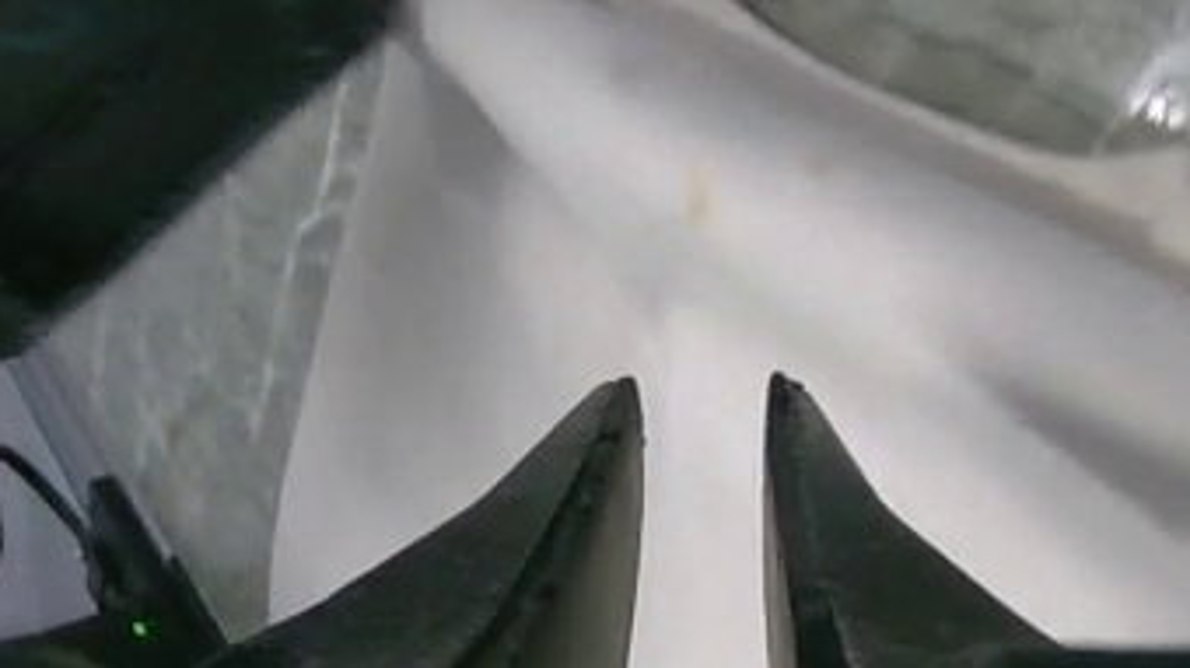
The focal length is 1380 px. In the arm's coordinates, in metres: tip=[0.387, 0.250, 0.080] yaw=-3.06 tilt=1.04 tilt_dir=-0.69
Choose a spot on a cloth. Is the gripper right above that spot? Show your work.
Cloth: pixel (1160, 428)
Going straight down, the gripper lands at: (1019, 327)
Gap right in the image ≈ 0.020 m
Gap up in the image ≈ -0.009 m
Image right, in the arm's axes = (cos(yaw), sin(yaw)) = (cos(-3.06), sin(-3.06)) = (-0.997, -0.082)
Image up, in the arm's axes = (-sin(yaw), cos(yaw)) = (0.082, -0.997)
Move = gap right × image right + gap up × image up = 0.020 × (-0.997, -0.082) + (-0.009) × (0.082, -0.997) = (-0.021, 0.007) m
New position = tip + move = (0.387, 0.250) + (-0.021, 0.007) = (0.366, 0.257) m
Distance to move = √((-0.021)² + 0.007²) = 0.022 m
Lined up (within 0.02 m)? 0.022 ≥ 0.02, so no
